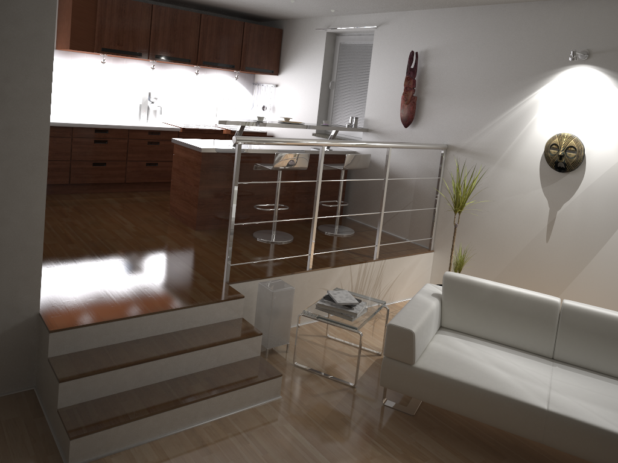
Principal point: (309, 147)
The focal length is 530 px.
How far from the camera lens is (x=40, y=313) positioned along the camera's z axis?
9.81 feet

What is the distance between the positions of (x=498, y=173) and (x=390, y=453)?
2.61 metres

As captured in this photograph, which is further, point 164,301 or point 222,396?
point 164,301

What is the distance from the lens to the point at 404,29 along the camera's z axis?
18.1 feet

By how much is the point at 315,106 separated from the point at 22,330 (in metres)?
4.36

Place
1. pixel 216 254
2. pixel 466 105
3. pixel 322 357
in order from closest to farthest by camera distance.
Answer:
pixel 322 357 → pixel 216 254 → pixel 466 105

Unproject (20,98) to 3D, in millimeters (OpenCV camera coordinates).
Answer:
(-1523, -256, 2787)

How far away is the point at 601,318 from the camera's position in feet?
10.3

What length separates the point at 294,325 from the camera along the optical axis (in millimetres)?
4187

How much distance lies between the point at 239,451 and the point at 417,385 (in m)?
1.03

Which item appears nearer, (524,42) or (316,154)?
(524,42)

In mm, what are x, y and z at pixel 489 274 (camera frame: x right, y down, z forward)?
(1599, 1130, 4676)

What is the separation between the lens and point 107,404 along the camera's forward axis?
2724mm

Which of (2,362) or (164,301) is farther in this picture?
(164,301)

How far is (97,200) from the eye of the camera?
18.8 feet

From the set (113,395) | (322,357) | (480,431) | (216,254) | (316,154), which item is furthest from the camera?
(316,154)

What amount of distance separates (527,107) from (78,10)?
4610 millimetres

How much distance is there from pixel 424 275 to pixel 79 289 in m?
3.15

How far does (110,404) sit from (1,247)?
102 cm

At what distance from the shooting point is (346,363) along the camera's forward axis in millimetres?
3696

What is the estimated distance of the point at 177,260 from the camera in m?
4.12

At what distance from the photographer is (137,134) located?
245 inches

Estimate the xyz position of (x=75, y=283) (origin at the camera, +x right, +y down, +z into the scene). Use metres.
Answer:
(-1.53, 0.90, 3.46)
